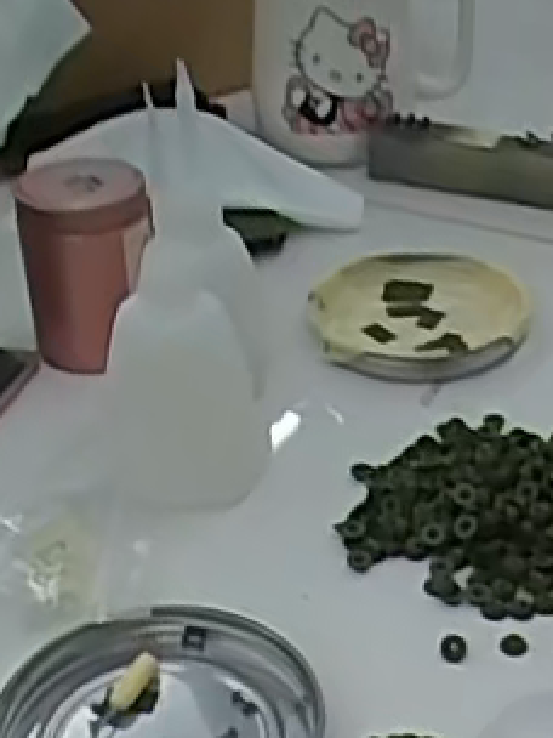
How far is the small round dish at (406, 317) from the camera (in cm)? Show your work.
Opposite edges: (307, 314), (530, 314)
Actual span ≈ 8.3 cm
Span in the image = 530 - 307 = 223 px
Focal length ≈ 1370 px
Distance = focal length * actual span / span in the image = 1370 * 8.3 / 223 = 51.0 cm
